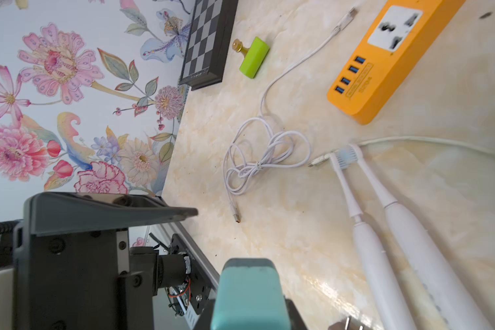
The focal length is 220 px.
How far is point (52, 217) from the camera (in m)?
0.101
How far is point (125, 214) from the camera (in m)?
0.102
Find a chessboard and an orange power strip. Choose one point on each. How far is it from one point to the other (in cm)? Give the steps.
Chessboard: pixel (205, 58), depth ≈ 49.9 cm
Orange power strip: pixel (406, 28), depth ≈ 20.1 cm
Gap across the image ≈ 28.1 cm
Depth gap = 49.9 - 20.1 = 29.8 cm
Distance = sqrt(gap across the image^2 + depth gap^2) = sqrt(28.1^2 + 29.8^2) = 41.0 cm
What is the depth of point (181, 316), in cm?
50.1
